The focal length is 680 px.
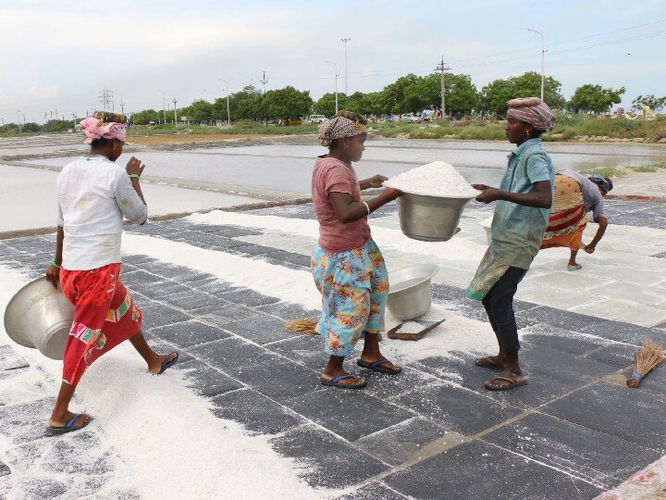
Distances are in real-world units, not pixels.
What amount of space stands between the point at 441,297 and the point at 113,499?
3431 millimetres

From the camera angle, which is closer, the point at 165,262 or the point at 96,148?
the point at 96,148

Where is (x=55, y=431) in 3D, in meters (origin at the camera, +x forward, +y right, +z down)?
(3.20, -1.31, 0.86)

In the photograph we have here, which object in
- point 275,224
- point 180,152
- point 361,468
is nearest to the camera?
point 361,468

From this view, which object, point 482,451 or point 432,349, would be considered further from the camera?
point 432,349

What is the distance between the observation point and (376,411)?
11.2ft

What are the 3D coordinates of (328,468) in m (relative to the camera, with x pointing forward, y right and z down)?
(2.85, -0.02, 0.92)

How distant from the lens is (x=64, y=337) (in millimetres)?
3516

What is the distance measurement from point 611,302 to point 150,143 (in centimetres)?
4089

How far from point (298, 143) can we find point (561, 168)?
1156 inches

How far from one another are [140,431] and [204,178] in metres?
16.3

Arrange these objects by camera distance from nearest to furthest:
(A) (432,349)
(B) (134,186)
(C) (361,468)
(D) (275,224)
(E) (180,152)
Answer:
(C) (361,468) < (B) (134,186) < (A) (432,349) < (D) (275,224) < (E) (180,152)

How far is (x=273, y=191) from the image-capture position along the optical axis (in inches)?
562

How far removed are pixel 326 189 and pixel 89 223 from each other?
45.9 inches

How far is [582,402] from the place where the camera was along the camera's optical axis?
11.3 ft

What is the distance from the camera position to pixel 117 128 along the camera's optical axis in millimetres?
3328

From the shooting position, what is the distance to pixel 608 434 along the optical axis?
3.11 m

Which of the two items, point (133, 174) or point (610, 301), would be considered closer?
point (133, 174)

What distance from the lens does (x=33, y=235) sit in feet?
29.5

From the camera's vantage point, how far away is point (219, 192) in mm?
14219

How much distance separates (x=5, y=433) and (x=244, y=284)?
2.99 m

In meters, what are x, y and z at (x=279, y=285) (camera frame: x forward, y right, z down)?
(5.96, -0.47, 0.31)

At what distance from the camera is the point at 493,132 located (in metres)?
42.1
